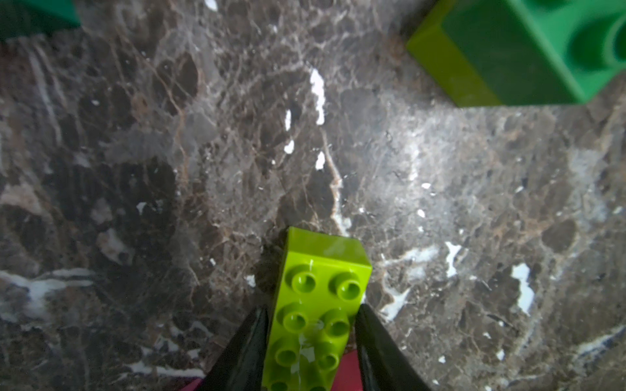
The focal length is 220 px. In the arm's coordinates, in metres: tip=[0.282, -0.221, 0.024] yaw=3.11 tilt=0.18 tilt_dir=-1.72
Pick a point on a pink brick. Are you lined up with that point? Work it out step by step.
Pink brick: at (346, 369)
Spot straight below the gripper: (307, 314)
Gap right in the picture ~ 0.020 m
Gap up in the picture ~ -0.037 m
Picture right, in the arm's axes = (cos(yaw), sin(yaw)) = (cos(3.11), sin(3.11)) = (-1.000, 0.032)
Picture up, in the arm's axes = (-sin(yaw), cos(yaw)) = (-0.032, -1.000)
Move = gap right * picture right + gap up * picture up = 0.020 * (-1.000, 0.032) + (-0.037) * (-0.032, -1.000) = (-0.019, 0.038) m
Goal = tip + move = (0.282, -0.221) + (-0.019, 0.038) = (0.263, -0.183) m
Distance to move = sqrt((-0.019)**2 + 0.038**2) = 0.042 m
Lined up (within 0.02 m)? 0.042 >= 0.02, so no
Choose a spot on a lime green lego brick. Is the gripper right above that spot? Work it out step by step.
Lime green lego brick: at (318, 305)
Spot straight below the gripper: (307, 314)
Gap right in the picture ~ 0.005 m
Gap up in the picture ~ 0.013 m
Picture right, in the arm's axes = (cos(yaw), sin(yaw)) = (cos(3.11), sin(3.11)) = (-1.000, 0.032)
Picture up, in the arm's axes = (-sin(yaw), cos(yaw)) = (-0.032, -1.000)
Move = gap right * picture right + gap up * picture up = 0.005 * (-1.000, 0.032) + 0.013 * (-0.032, -1.000) = (-0.005, -0.013) m
Goal = tip + move = (0.282, -0.221) + (-0.005, -0.013) = (0.277, -0.234) m
Distance to move = sqrt((-0.005)**2 + (-0.013)**2) = 0.014 m
Lined up (within 0.02 m)? 0.014 < 0.02, so yes
